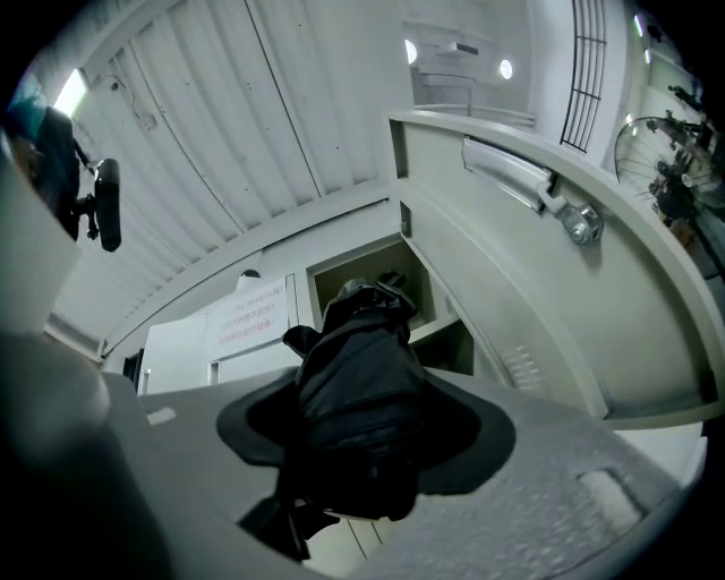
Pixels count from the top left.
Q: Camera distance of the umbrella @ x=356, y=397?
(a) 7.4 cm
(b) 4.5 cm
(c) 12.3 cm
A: (a) 7.4 cm
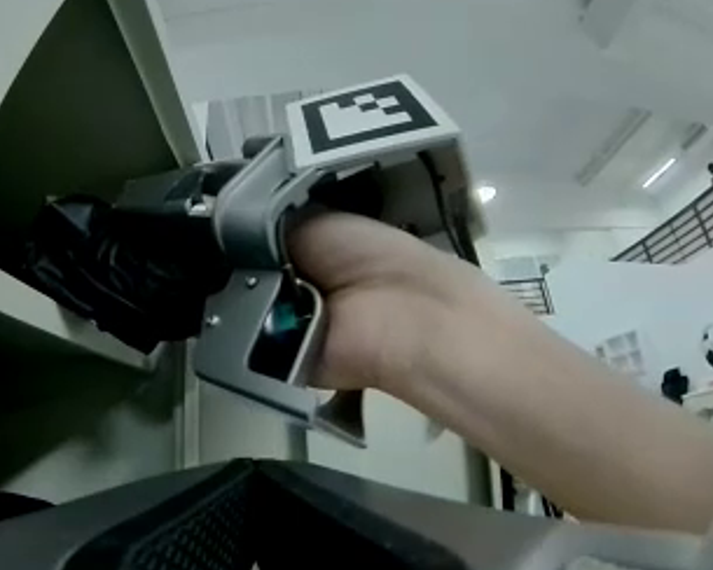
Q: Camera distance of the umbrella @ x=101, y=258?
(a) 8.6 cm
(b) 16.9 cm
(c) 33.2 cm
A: (b) 16.9 cm
